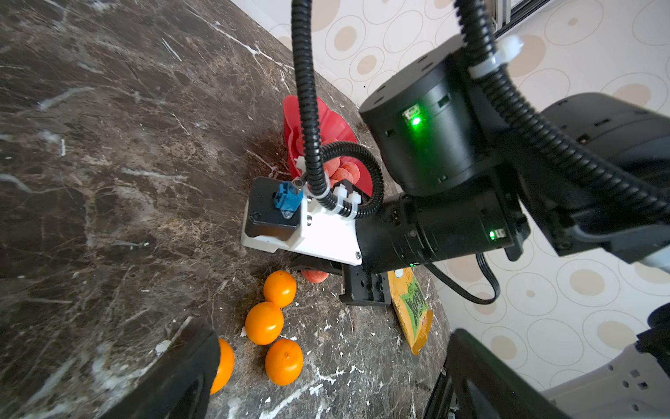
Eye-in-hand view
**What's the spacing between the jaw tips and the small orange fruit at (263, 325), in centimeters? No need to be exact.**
Roughly 13cm.

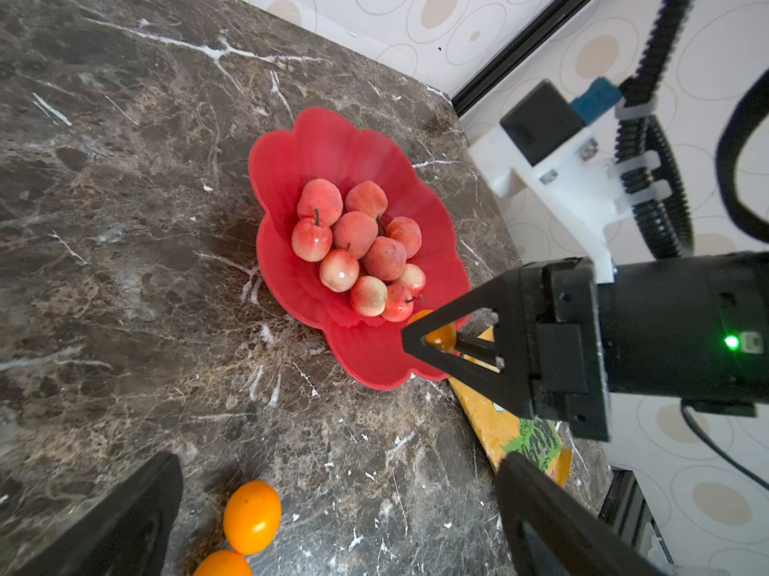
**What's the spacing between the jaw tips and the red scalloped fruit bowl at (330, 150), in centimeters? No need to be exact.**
Roughly 29cm.

